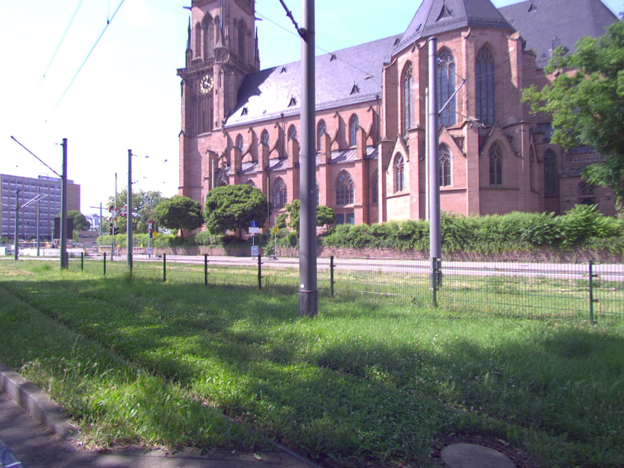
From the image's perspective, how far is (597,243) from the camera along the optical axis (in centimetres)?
2446

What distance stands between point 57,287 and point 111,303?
6.12 m

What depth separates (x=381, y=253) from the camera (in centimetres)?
3325

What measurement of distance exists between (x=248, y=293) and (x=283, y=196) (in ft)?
150

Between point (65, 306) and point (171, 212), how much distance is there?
4206 cm

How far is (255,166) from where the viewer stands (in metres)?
61.6

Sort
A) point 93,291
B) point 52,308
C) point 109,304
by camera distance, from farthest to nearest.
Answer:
point 93,291 > point 109,304 > point 52,308

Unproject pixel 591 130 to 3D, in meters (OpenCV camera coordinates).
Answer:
(19.45, -7.00, 28.47)

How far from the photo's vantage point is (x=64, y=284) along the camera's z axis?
14628mm

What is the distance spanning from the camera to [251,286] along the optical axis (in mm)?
13803

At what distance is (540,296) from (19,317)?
11.9 metres

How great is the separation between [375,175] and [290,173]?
11662 mm

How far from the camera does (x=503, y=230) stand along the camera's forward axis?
27405mm

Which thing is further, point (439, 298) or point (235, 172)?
point (235, 172)

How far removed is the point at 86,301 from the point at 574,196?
4430cm

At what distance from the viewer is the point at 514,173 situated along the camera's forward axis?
3581 centimetres

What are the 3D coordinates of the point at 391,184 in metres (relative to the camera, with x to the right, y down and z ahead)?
(7.97, -4.82, 40.35)

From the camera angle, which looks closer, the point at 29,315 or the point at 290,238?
the point at 29,315

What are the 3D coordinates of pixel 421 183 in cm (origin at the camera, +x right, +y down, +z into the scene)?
(1009, -452, 3696)

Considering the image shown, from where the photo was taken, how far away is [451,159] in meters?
36.1

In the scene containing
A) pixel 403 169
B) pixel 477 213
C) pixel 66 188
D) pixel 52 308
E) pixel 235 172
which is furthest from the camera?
pixel 235 172

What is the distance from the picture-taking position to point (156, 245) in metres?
54.5

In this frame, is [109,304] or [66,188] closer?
[109,304]
